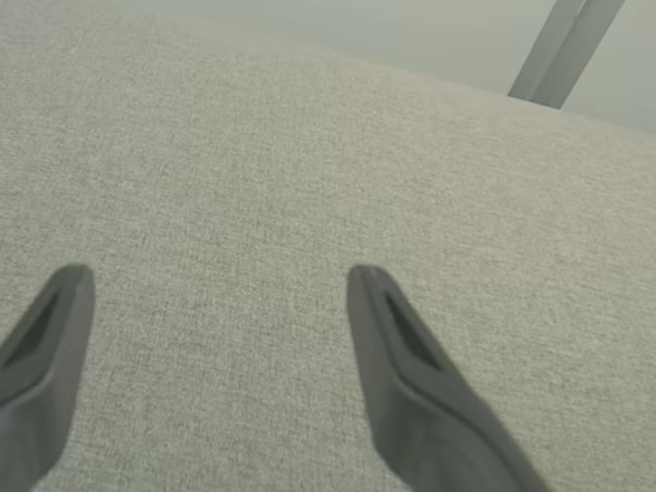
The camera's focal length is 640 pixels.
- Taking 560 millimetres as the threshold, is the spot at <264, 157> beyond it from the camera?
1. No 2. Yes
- 1
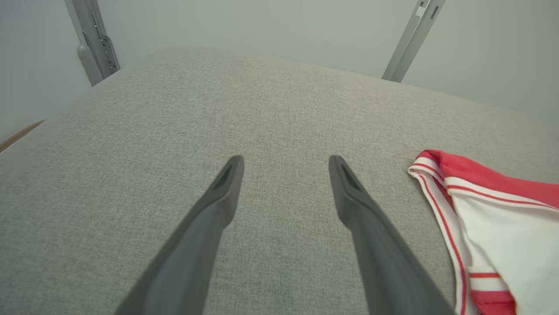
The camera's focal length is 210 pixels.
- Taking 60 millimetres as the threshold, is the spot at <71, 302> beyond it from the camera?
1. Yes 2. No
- 1
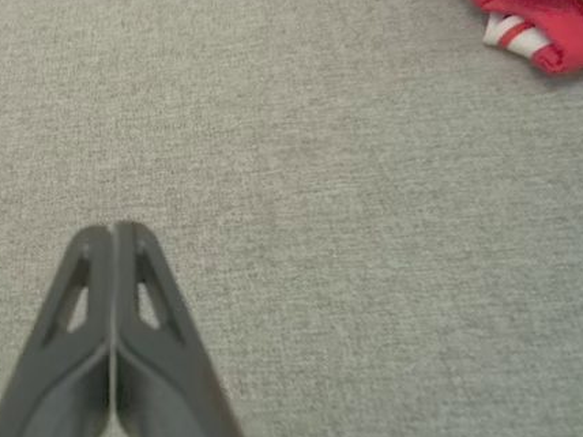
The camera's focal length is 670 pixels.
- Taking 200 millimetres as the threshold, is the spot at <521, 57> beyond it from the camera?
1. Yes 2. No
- 1
